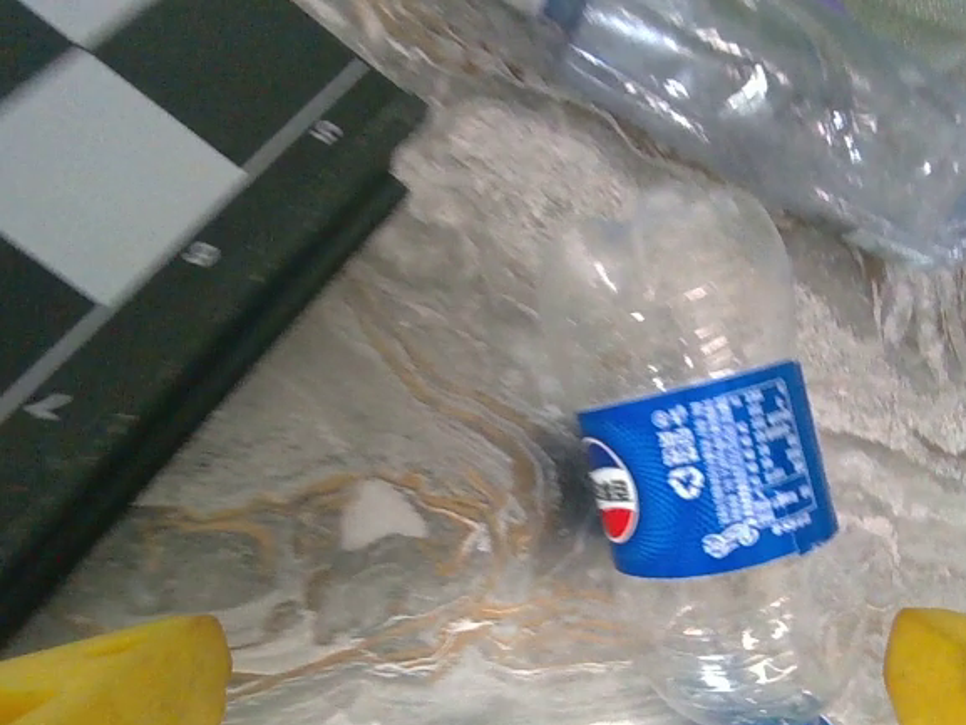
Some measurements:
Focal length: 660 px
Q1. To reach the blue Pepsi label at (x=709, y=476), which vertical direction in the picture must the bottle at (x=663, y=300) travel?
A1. down

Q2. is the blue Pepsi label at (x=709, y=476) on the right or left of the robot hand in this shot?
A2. right

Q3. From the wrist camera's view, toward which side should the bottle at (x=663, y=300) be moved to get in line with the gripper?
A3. left

